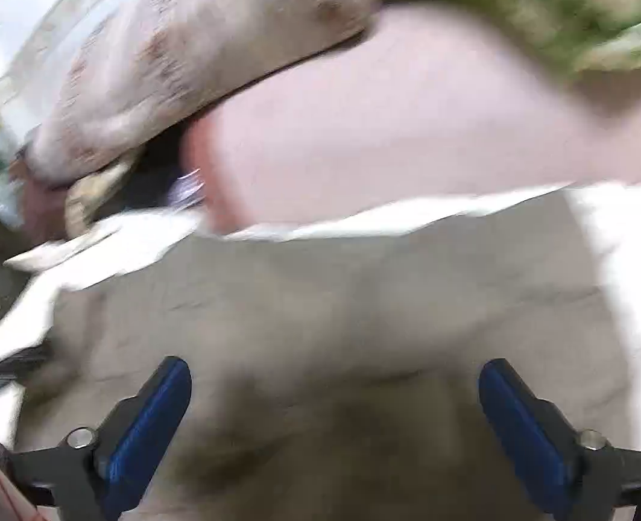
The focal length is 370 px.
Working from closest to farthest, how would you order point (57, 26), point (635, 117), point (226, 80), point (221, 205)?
point (635, 117)
point (226, 80)
point (221, 205)
point (57, 26)

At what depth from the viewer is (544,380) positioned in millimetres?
203

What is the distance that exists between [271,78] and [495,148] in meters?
0.293

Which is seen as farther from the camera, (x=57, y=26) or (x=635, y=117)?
(x=57, y=26)

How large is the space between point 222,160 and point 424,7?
351 mm

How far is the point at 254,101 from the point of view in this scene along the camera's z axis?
0.456 m

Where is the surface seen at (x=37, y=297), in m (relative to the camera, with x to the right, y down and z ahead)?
(-0.619, 0.083, 0.631)

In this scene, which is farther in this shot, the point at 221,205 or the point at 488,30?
the point at 221,205

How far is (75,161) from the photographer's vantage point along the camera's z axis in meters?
0.597

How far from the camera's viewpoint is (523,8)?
0.257 metres

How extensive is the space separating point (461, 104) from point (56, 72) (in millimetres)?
1056

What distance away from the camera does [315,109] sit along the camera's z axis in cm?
42.4

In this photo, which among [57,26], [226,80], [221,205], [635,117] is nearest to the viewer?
[635,117]

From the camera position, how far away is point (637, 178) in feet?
1.000

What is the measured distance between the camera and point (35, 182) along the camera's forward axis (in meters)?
0.626

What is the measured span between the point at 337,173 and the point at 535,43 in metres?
0.279

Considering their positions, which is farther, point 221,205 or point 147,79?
point 221,205

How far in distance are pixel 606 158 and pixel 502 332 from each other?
259 millimetres

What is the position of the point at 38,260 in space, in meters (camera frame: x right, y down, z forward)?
(-0.611, 0.003, 0.632)

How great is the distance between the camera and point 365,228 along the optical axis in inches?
17.28

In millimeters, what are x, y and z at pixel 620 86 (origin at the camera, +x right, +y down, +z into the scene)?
(317, -185, 263)

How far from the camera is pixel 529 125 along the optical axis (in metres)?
0.331

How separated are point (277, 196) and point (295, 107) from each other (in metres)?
0.124
